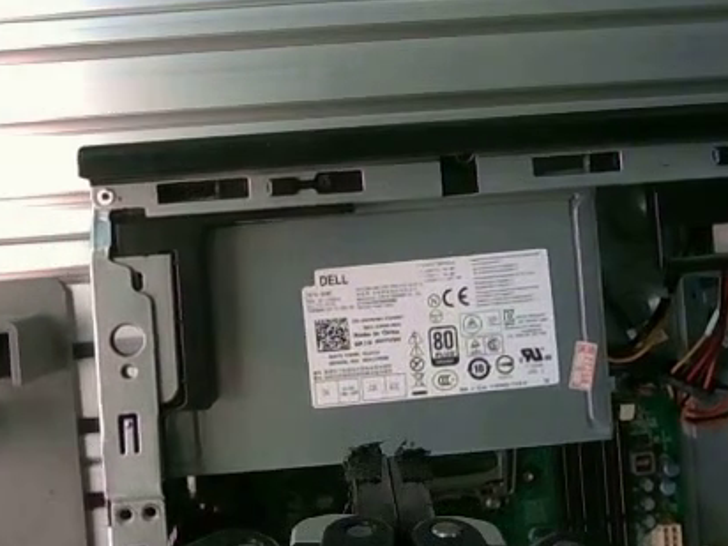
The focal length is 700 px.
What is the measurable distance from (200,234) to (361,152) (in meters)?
0.053

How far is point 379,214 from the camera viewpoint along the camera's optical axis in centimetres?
21.5

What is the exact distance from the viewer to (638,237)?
1.226ft

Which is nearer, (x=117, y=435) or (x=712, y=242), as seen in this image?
(x=117, y=435)

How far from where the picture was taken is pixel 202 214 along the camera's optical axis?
203mm

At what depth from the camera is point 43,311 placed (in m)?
0.360

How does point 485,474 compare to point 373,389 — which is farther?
point 485,474

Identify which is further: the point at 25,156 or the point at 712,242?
the point at 25,156

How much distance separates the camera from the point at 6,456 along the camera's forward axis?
36.0cm

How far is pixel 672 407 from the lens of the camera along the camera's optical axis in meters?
0.369

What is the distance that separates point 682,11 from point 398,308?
10.98 inches

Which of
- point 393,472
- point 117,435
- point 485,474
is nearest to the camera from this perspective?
point 393,472

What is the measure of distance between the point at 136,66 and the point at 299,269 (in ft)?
0.690

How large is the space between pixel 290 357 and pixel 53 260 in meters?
0.208

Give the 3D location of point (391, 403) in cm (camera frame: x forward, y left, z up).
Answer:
(21.8, -0.8, -4.0)

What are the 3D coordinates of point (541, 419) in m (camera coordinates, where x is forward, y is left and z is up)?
(0.222, -0.055, -0.045)

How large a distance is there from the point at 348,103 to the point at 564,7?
12.9cm

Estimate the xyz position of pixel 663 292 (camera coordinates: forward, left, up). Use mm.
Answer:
(321, -135, -9)

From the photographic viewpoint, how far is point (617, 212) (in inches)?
14.64

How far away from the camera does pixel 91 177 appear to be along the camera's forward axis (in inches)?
7.74

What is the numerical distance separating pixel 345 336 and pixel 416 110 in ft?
0.632

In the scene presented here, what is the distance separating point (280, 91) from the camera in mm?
368

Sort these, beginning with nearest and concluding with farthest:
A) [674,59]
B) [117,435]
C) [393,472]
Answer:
[393,472] → [117,435] → [674,59]
